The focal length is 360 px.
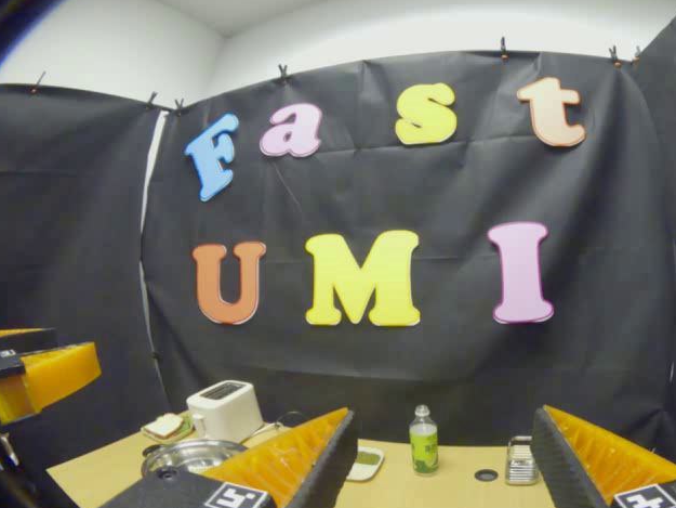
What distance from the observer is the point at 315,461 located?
99 mm

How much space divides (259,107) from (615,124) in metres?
1.264

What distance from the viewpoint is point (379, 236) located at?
1.027 m

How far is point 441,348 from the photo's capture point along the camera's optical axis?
0.899 metres

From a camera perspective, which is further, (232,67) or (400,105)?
(232,67)

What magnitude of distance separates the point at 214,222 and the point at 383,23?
3.761ft

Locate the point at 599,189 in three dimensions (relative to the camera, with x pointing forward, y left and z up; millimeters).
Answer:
(755, -712, 231)

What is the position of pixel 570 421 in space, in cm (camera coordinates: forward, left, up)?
(9.8, -8.6, -7.5)

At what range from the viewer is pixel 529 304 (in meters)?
0.807

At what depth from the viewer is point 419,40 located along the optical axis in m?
1.107

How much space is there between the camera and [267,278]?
1117 millimetres

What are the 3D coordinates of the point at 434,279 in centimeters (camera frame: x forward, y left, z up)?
(93.2, -26.6, -8.2)

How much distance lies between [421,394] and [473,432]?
20.8 cm

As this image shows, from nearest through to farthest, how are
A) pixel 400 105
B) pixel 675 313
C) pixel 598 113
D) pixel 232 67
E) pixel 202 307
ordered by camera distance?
pixel 675 313, pixel 598 113, pixel 400 105, pixel 202 307, pixel 232 67

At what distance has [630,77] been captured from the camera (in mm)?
719

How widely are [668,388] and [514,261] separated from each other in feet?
2.108

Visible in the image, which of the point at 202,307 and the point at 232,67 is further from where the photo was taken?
the point at 232,67

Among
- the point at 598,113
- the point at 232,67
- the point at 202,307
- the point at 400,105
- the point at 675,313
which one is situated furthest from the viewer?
the point at 232,67

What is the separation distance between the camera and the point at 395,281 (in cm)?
98.6

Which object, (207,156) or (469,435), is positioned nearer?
(469,435)

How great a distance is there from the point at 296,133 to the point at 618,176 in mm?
1067

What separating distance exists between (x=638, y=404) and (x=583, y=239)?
0.584 m

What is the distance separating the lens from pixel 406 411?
921 mm
